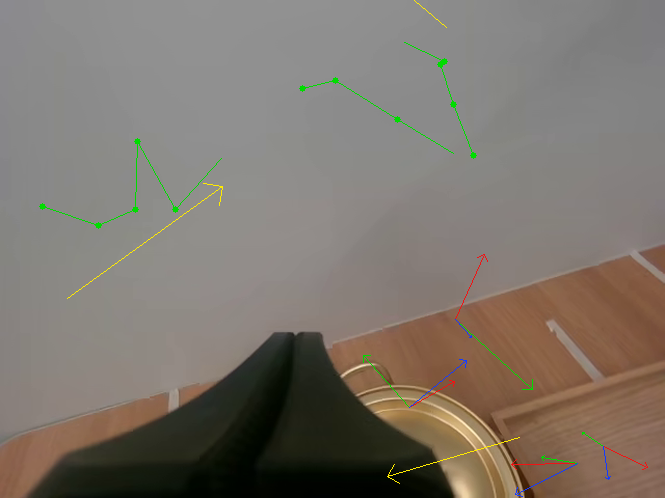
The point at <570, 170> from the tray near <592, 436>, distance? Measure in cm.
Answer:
25.3 centimeters
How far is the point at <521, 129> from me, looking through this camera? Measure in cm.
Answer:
34.9 centimeters
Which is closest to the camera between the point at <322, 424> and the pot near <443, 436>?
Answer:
The point at <322, 424>
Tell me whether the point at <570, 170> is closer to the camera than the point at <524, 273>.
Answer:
Yep
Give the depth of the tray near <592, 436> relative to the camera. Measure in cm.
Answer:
36.7 centimeters
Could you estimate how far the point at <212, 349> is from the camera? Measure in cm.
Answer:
44.7 centimeters
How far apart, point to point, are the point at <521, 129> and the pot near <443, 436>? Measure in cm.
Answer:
26.8 centimeters
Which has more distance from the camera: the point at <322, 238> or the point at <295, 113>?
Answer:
The point at <322, 238>
